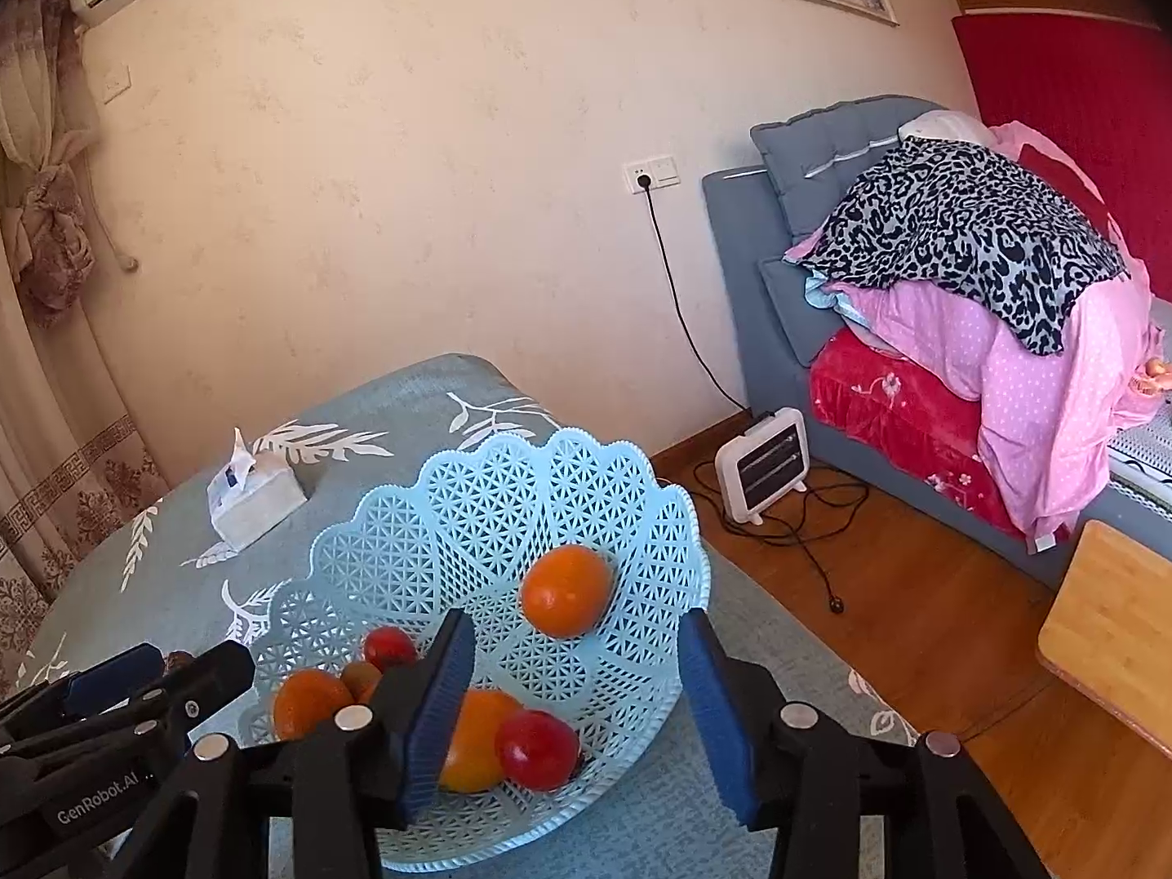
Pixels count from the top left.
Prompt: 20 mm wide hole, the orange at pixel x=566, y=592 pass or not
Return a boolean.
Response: False

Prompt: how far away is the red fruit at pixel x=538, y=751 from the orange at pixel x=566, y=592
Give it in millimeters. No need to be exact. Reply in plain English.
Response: Straight line: 73 mm.

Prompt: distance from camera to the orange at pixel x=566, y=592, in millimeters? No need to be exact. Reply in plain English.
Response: I'd estimate 205 mm.

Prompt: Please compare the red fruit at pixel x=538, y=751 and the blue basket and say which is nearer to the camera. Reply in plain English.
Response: Should be the red fruit.

